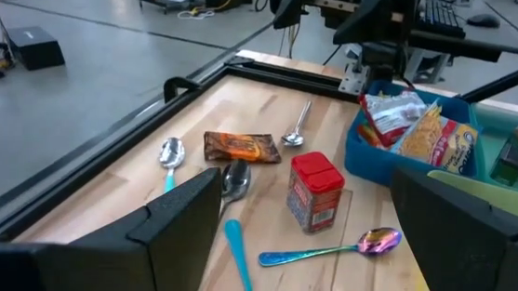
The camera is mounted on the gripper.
the red lid side-to-side offset: Right by 1.5 inches
tool tip to the brown snack wrapper @ <251, 147> along axis: 14.4 inches
end effector to the red lid axial: 8.5 inches
